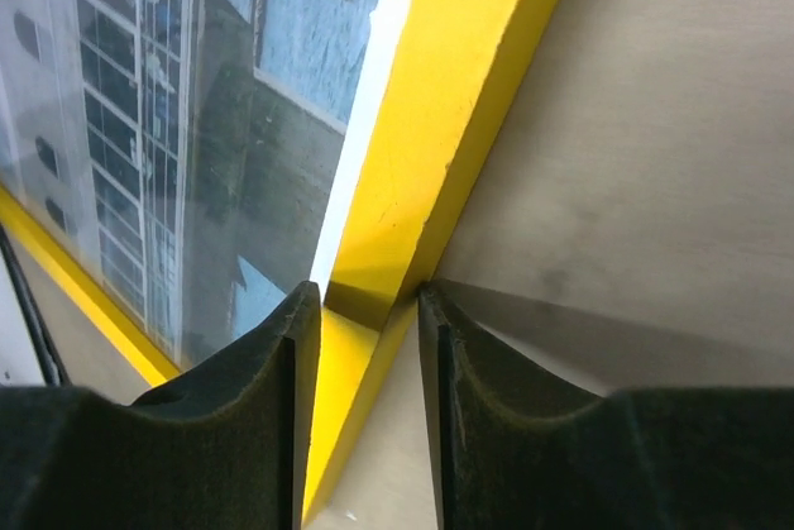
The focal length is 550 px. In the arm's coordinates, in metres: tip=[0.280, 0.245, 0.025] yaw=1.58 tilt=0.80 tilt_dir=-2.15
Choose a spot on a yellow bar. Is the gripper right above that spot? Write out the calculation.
Yellow bar: pixel (473, 87)
Where the gripper would land: (368, 291)
Offset right in the picture ~ 0.030 m
Offset up in the picture ~ 0.060 m
Picture right, in the arm's axes = (cos(yaw), sin(yaw)) = (cos(1.58), sin(1.58)) = (-0.009, 1.000)
Picture up, in the arm's axes = (-sin(yaw), cos(yaw)) = (-1.000, -0.009)
Move = offset right * picture right + offset up * picture up = 0.030 * (-0.009, 1.000) + 0.060 * (-1.000, -0.009) = (-0.060, 0.029) m
Target = tip + move = (0.280, 0.245) + (-0.060, 0.029) = (0.220, 0.274) m
Length of the move = sqrt((-0.060)**2 + 0.029**2) = 0.067 m
Lined up (within 0.02 m)? 0.067 >= 0.02, so no
